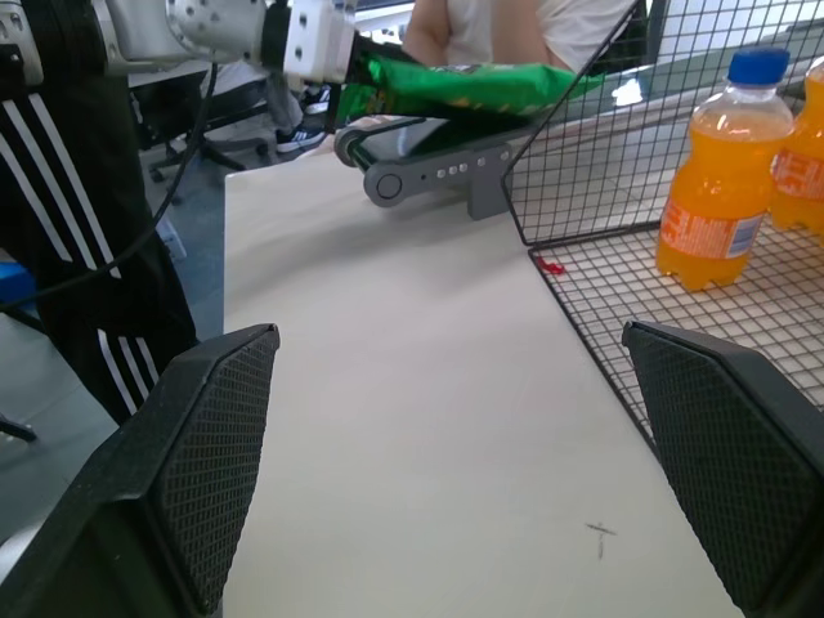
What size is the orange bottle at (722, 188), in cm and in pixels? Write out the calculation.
Real span ~ 15.8 cm
Endpoints: (692, 290), (764, 48)
Span in pixels = sqrt((764 - 692)**2 + (290 - 48)**2) = 252 px
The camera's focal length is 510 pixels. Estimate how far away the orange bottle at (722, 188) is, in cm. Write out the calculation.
Distance = focal length * real span / span in pixels = 510 * 15.8 / 252 = 32.0 cm
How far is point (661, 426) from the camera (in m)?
0.088
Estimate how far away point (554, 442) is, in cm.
29.1
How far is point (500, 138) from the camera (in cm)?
45.3
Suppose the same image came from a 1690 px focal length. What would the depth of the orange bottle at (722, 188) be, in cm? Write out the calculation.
Distance = focal length * real span / span in pixels = 1690 * 15.8 / 252 = 106.0 cm
